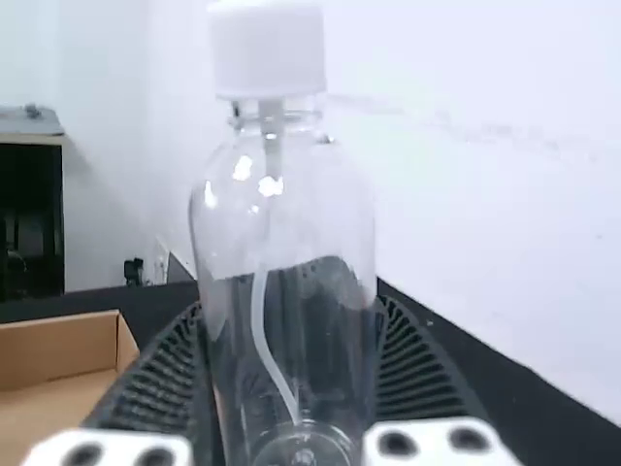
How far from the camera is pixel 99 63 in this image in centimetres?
138.6

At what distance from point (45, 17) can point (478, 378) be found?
64.61 inches

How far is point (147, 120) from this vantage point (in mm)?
1241

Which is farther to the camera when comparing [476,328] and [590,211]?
[476,328]

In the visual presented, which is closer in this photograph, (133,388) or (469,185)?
(133,388)

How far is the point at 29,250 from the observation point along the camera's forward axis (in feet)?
5.068

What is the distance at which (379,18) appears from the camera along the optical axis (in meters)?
0.545

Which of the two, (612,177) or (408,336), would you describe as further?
(612,177)

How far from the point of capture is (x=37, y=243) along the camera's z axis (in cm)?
155.2

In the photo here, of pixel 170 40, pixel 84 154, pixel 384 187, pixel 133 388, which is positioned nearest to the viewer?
pixel 133 388

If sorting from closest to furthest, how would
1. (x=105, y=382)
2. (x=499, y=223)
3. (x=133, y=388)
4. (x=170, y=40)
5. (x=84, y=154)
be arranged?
(x=133, y=388) < (x=105, y=382) < (x=499, y=223) < (x=170, y=40) < (x=84, y=154)

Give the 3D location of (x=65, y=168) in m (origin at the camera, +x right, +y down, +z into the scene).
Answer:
(-0.818, -0.205, 1.505)

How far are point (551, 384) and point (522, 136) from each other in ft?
0.761

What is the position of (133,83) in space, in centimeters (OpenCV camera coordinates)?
(-50.2, -42.5, 128.7)

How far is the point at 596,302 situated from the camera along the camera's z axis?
0.390 metres

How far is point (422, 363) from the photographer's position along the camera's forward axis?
9.8 centimetres

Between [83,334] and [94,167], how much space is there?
1303 mm

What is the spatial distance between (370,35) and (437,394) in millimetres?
551

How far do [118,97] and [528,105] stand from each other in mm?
1269

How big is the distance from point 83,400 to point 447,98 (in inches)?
17.59

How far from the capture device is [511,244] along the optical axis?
1.461 feet

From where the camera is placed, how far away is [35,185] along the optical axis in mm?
1490

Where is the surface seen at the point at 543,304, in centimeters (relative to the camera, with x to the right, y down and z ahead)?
(23.0, 7.3, 42.7)
